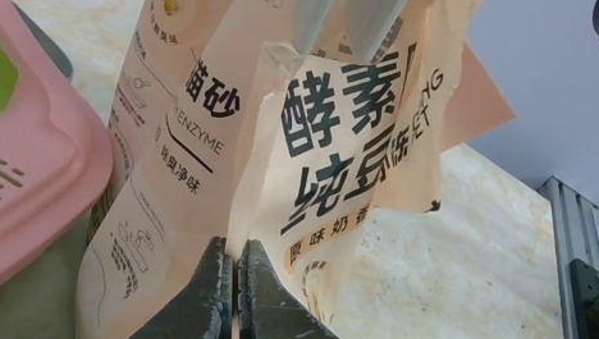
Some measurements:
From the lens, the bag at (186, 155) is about 16 centimetres away.
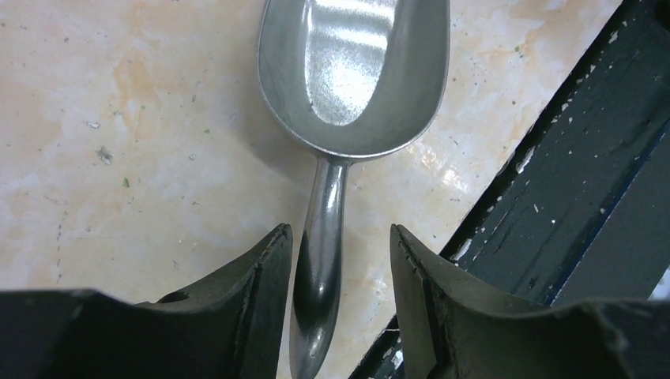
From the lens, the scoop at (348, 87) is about 17 centimetres away.
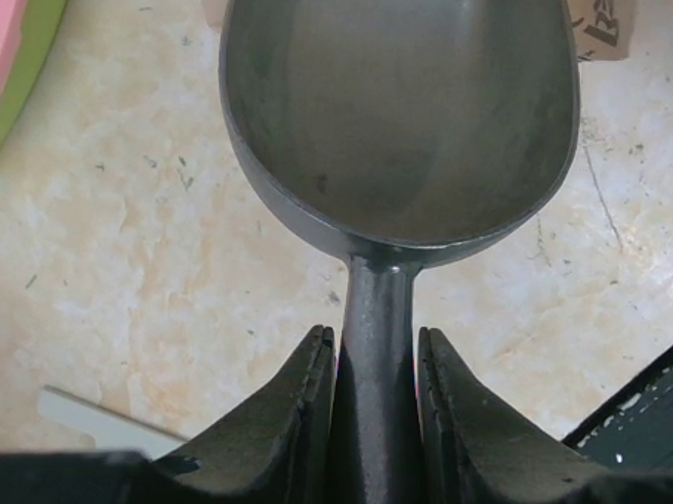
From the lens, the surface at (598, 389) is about 37 centimetres away.
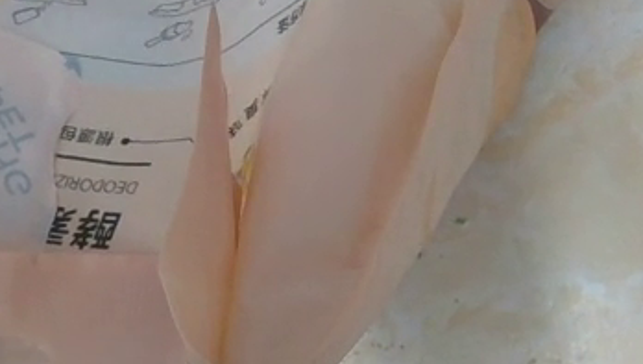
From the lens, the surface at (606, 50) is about 31 centimetres away.
